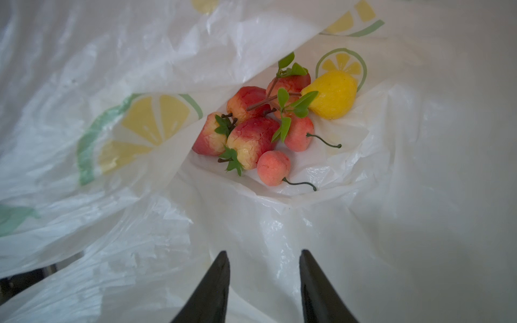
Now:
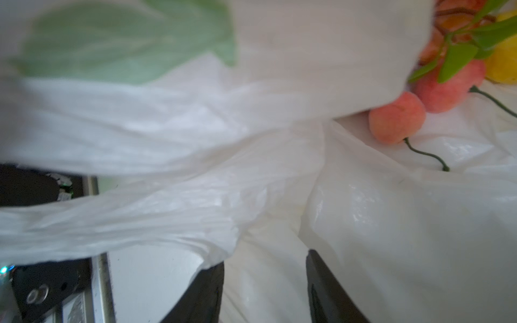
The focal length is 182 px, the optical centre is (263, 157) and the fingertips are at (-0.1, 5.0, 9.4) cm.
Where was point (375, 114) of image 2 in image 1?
[258, 173]
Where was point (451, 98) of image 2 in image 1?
[299, 144]
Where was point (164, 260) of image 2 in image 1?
out of view
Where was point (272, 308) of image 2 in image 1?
out of view
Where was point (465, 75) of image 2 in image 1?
[299, 130]
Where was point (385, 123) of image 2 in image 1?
[264, 176]
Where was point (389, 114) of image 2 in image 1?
[262, 171]
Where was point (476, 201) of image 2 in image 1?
[333, 206]
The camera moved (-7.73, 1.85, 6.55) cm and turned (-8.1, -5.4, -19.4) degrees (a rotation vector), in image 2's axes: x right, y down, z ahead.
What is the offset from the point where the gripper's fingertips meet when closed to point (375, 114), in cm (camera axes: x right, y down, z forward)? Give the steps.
Same point in image 1: (258, 173)
Lens distortion: small
Corrected for the turn = (258, 173) rotated by (8.1, 5.4, 19.4) degrees = (274, 148)
Shift in x = 274 − 375 = -101 px
Pixels from centre = 274 − 263 = 11 px
Depth = (focal length × move right − pixels from centre × move ahead) ÷ shift = (182 × (-7.73) − 11 × 6.55) ÷ (-101) = (-1406.86 − 72.05) ÷ (-101) = -1478.91 ÷ (-101) = 14.6 cm
Right of the camera ≈ 8.9 cm
Down from the camera ≈ -3.2 cm
Offset = (right, down, depth) − fingertips = (8.9, -3.2, 14.6) − (-0.1, 5.0, 9.4) = (9.0, -8.2, 5.2) cm
Would the fingertips close on that exact spot? no
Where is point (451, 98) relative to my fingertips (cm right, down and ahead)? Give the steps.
Same point in image 1: (299, 144)
Lens distortion: small
Corrected for the turn = (299, 144) rotated by (8.1, 5.4, 19.4) degrees = (324, 134)
Shift in x = 324 − 451 = -127 px
Pixels from centre = 324 − 263 = 61 px
Depth = (focal length × move right − pixels from centre × move ahead) ÷ shift = (182 × (-7.73) − 61 × 6.55) ÷ (-127) = (-1406.86 − 399.55) ÷ (-127) = -1806.41 ÷ (-127) = 14.2 cm
Right of the camera ≈ 14.7 cm
Down from the camera ≈ -4.3 cm
Offset = (right, down, depth) − fingertips = (14.7, -4.3, 14.2) − (-0.1, 5.0, 9.4) = (14.8, -9.3, 4.8) cm
Would the fingertips close on that exact spot? no
